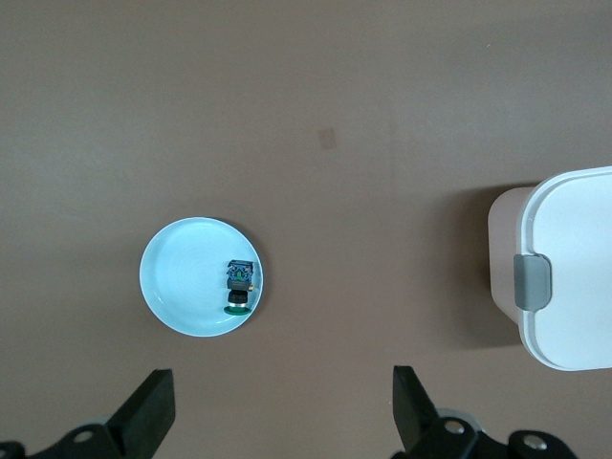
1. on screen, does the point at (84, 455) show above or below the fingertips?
below
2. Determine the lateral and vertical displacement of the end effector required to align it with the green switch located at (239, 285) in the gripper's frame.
left by 9.1 centimetres and down by 4.6 centimetres
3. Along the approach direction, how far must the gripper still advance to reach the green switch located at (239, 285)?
37.2 centimetres
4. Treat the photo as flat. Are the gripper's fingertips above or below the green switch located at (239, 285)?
below
